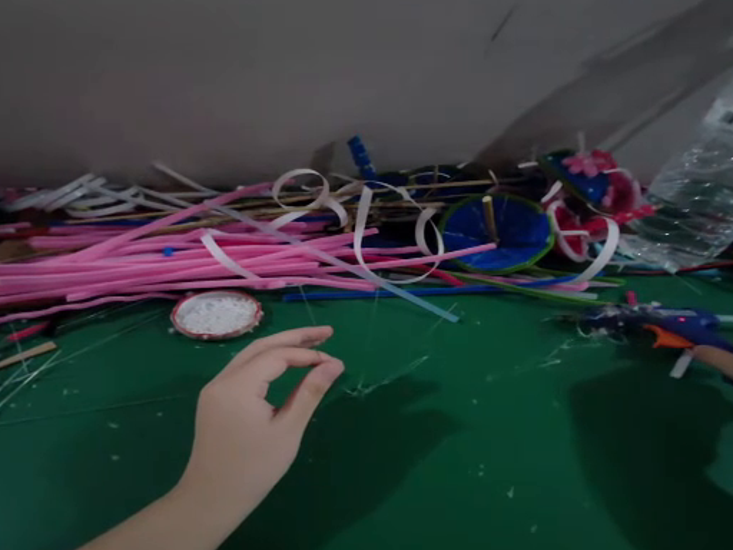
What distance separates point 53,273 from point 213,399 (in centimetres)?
24.4

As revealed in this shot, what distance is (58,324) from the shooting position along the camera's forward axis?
1.188 ft

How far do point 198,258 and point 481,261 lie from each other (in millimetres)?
267

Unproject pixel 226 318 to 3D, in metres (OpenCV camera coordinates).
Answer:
(-0.122, 0.052, 0.376)

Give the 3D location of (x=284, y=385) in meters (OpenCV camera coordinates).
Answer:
(-0.048, 0.085, 0.247)

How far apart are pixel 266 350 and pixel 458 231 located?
30.0 centimetres

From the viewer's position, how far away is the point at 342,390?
0.317 m

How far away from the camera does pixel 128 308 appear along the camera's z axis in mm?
386

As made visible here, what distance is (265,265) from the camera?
1.363ft

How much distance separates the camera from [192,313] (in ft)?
1.247

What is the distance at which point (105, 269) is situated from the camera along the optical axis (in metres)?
0.376

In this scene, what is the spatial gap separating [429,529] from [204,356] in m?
0.223

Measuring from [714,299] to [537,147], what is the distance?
288mm

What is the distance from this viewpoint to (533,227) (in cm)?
45.8

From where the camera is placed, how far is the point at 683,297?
1.472 feet

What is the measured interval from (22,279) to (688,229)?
618mm

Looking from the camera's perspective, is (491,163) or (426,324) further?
(491,163)

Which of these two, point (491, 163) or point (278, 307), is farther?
point (491, 163)

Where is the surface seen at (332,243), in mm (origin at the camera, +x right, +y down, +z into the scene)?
(-35, -37, 440)

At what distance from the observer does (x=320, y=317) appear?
1.298 ft
